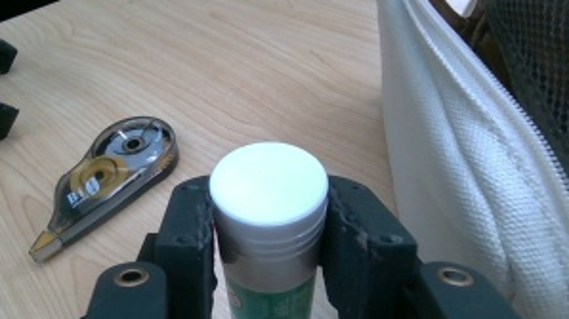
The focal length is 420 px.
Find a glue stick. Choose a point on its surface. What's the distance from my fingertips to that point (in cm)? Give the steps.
Where the fingertips would meet: pixel (266, 209), depth ≈ 11.2 cm
Glue stick: pixel (270, 178), depth ≈ 8.9 cm
Forward = object depth - fingertip depth = 8.9 - 11.2 = -2.3 cm
Right of the fingertips ≈ -0.1 cm
Down from the fingertips ≈ -0.8 cm
Distance = sqrt(forward^2 + right^2 + down^2) = sqrt((-2.3)^2 + (-0.1)^2 + (-0.8)^2) = 2.4 cm
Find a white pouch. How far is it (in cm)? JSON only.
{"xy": [491, 216], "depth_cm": 8.7}
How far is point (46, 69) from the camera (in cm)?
33.4
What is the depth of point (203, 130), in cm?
26.0
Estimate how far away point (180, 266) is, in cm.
7.4
